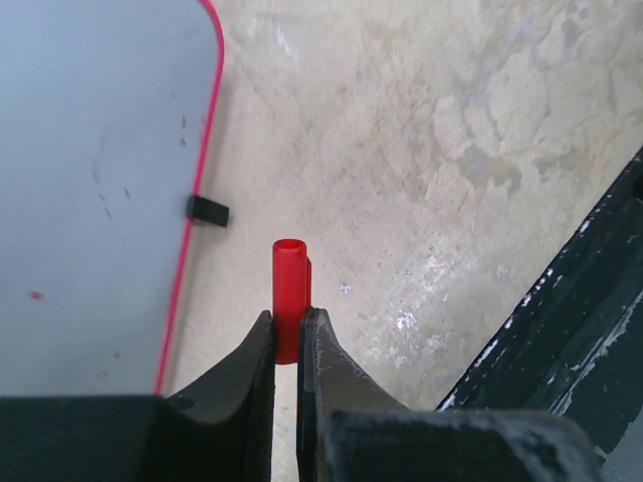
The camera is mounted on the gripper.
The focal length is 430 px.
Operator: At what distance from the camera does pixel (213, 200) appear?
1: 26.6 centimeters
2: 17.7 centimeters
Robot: 1
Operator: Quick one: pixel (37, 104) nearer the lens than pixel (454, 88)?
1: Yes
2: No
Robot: 1
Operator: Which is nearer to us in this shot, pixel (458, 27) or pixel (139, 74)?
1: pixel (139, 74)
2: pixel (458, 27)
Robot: 1
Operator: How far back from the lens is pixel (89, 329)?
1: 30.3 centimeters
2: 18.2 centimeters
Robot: 2
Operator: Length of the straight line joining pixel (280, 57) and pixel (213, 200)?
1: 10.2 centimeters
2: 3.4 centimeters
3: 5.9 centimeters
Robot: 1
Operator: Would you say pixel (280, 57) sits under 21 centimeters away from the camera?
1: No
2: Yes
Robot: 1
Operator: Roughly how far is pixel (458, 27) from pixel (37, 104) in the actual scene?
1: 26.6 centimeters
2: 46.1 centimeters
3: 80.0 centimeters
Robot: 1
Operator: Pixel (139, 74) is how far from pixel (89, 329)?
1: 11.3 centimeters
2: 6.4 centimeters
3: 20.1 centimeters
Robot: 1
